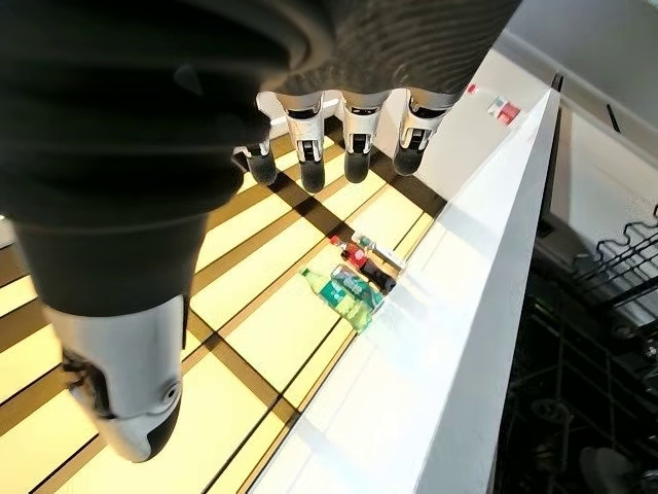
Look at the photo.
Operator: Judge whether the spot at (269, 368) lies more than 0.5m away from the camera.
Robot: Yes.
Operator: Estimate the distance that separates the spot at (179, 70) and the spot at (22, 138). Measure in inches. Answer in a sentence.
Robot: The estimated distance from the spot at (22, 138) to the spot at (179, 70) is 1.0in.
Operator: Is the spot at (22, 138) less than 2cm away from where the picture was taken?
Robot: No.
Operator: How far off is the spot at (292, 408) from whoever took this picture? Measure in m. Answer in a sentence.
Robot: Relative to the camera, the spot at (292, 408) sits at a depth of 0.743m.
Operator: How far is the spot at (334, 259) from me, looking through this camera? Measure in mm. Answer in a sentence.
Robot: The z-distance from the camera to the spot at (334, 259) is 1016mm.
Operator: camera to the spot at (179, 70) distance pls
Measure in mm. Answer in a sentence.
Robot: The spot at (179, 70) is at a depth of 51mm.
